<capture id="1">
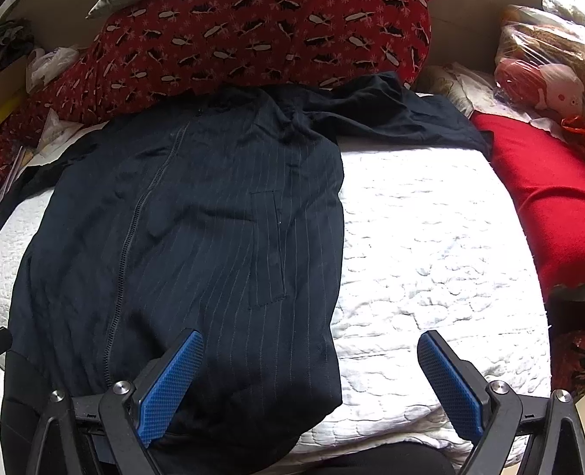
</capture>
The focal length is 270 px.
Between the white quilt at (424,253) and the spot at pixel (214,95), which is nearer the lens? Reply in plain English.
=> Looking at the spot at pixel (214,95) and the white quilt at (424,253), what sits nearer the lens is the white quilt at (424,253).
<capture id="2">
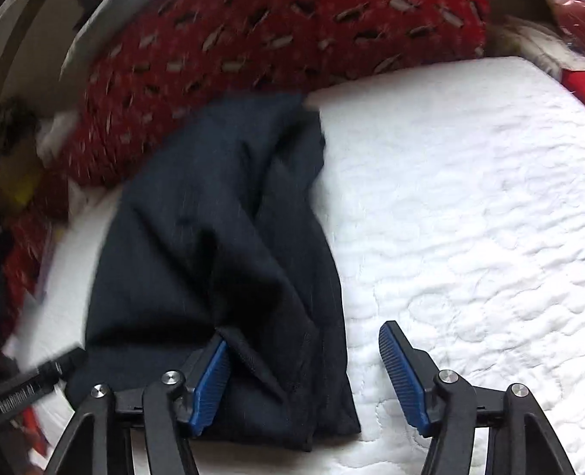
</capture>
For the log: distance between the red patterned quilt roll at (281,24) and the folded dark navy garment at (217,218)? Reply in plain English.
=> Between the red patterned quilt roll at (281,24) and the folded dark navy garment at (217,218), the distance is 36.0 centimeters.
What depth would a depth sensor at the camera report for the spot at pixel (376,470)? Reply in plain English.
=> In camera coordinates, the spot at pixel (376,470) has a depth of 8.2 centimeters.
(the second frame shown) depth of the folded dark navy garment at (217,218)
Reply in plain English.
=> Looking through the camera, the folded dark navy garment at (217,218) is about 10.3 centimeters away.
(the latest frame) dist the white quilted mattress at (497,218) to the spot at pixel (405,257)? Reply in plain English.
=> The 3D distance between the white quilted mattress at (497,218) and the spot at pixel (405,257) comes to 6.8 centimeters.
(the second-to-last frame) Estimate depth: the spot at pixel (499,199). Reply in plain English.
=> The distance from the camera to the spot at pixel (499,199) is 29.1 centimeters.
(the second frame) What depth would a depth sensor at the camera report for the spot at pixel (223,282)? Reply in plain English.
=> The camera is separated from the spot at pixel (223,282) by 10.1 centimeters.
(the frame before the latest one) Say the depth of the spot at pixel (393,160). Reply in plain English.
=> The spot at pixel (393,160) has a depth from the camera of 33.0 centimeters.
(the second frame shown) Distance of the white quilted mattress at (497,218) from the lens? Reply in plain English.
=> The camera is separated from the white quilted mattress at (497,218) by 12.8 centimeters.
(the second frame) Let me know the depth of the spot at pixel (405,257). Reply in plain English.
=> The range from the camera to the spot at pixel (405,257) is 14.3 centimeters.
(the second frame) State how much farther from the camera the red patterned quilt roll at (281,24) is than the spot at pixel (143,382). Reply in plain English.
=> Relative to the camera, the red patterned quilt roll at (281,24) is deeper than the spot at pixel (143,382) by 19.3 centimeters.
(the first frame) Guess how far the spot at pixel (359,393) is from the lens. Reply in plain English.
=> The estimated depth of the spot at pixel (359,393) from the camera is 18.4 centimeters.
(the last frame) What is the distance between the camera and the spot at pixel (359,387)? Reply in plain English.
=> The distance from the camera to the spot at pixel (359,387) is 11.1 centimeters.
